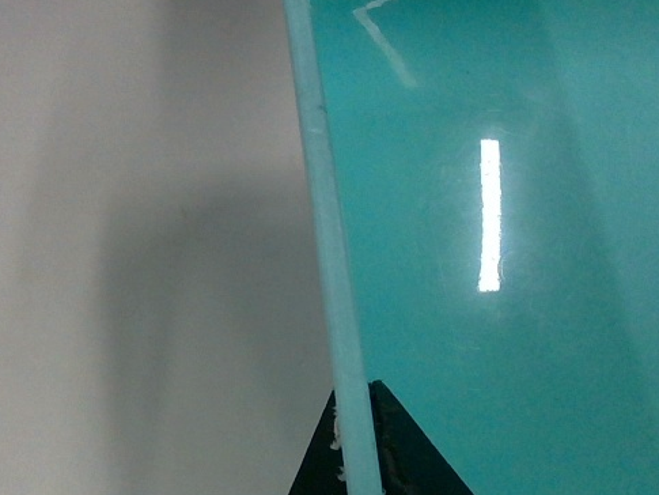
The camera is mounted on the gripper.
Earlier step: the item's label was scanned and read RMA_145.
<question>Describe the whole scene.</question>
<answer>A glossy teal surface with a paler raised edge fills the right side of the view, with a bright white streak of reflected light on it. To the left is a plain pale grey surface with soft shadows. Dark, pointed gripper tips show at the bottom, on either side of the teal edge.</answer>
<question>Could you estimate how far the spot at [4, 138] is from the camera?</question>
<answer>About 27.8 centimeters from the camera.</answer>
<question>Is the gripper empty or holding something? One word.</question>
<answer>Holding</answer>
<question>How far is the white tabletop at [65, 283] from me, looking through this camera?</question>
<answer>Its depth is about 24.4 centimeters.</answer>
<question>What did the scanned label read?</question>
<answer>It read RMA_145.</answer>
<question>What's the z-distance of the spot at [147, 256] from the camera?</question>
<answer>Around 25.4 centimeters.</answer>
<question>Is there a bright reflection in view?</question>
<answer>Yes, a white streak.</answer>
